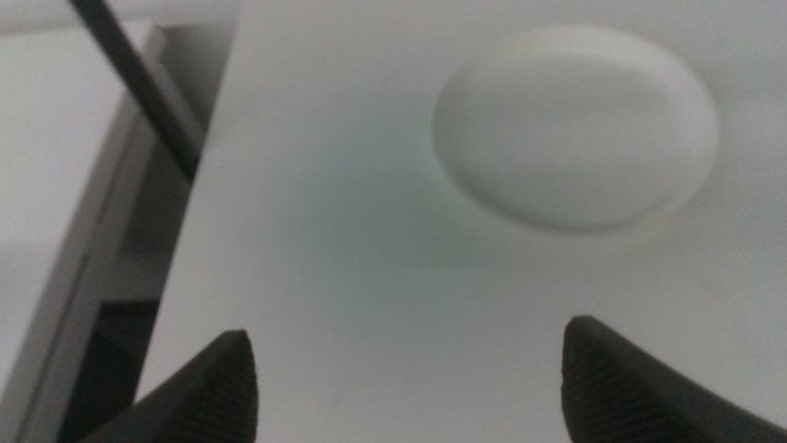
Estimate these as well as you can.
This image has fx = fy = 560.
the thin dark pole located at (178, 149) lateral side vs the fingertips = Left
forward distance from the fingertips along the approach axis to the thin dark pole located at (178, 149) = 289 millimeters
